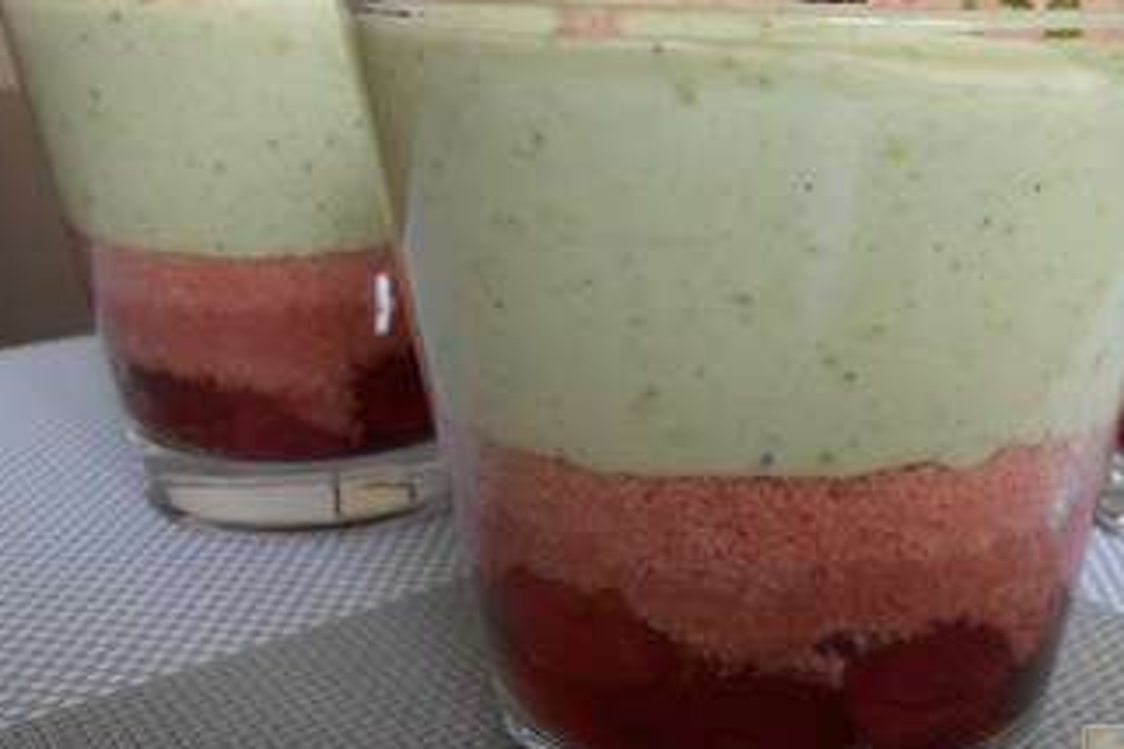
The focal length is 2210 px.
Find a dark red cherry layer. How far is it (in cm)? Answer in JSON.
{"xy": [744, 715], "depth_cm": 21.6}
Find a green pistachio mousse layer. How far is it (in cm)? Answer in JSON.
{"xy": [775, 222], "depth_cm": 19.9}
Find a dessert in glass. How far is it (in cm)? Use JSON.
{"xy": [772, 393], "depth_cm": 20.5}
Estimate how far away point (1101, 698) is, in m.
0.25
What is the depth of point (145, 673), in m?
0.25
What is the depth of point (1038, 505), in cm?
22.1
